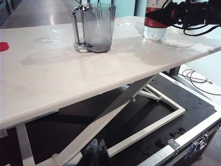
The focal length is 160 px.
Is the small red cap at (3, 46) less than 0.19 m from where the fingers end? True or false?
False.
